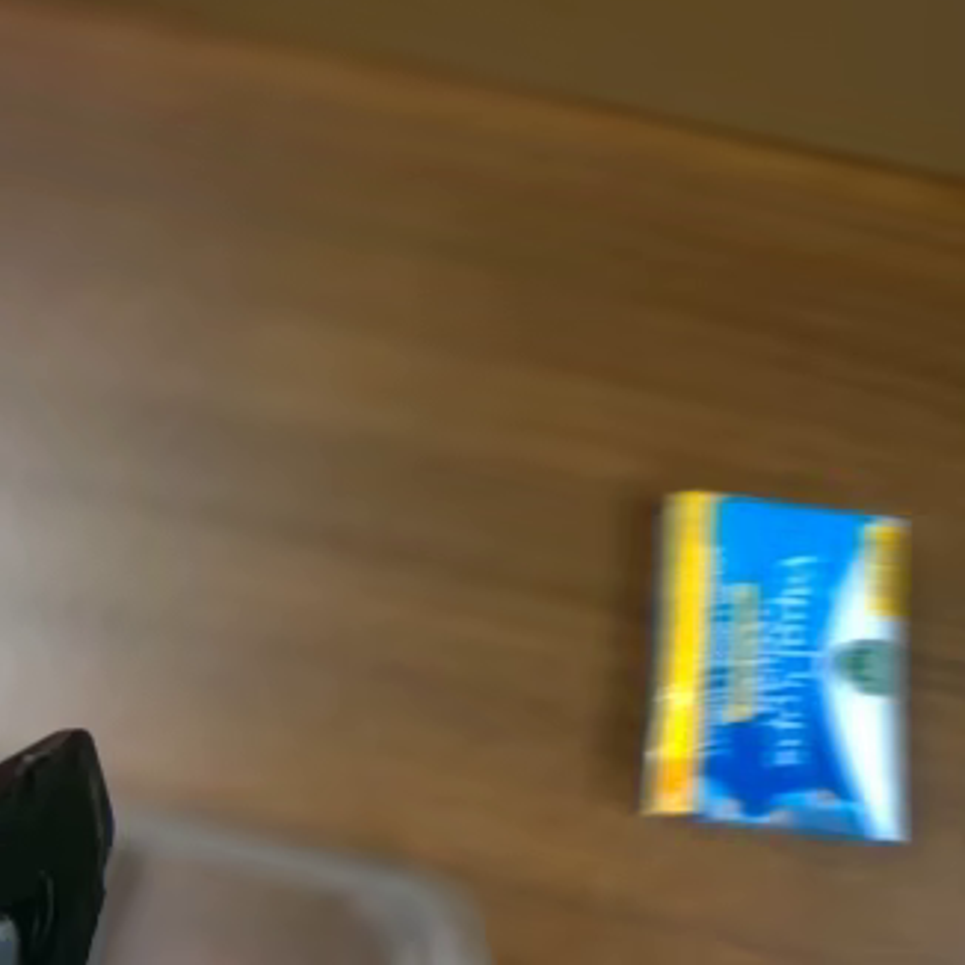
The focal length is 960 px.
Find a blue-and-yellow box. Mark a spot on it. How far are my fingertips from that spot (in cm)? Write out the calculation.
Where the fingertips would meet: at (569, 781), depth ≈ 9.5 cm
Blue-and-yellow box: at (785, 667), depth ≈ 33.3 cm
Ahead = object depth − fingertip depth = 33.3 − 9.5 = 23.8 cm
Right of the fingertips ≈ 7.5 cm
Down from the fingertips ≈ 4.8 cm
Distance = √(ahead² + right² + down²) = √(23.8² + 7.5² + 4.8²) = 25.4 cm
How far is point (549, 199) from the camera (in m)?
0.428
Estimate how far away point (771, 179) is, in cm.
44.1
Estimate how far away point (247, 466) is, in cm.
36.8
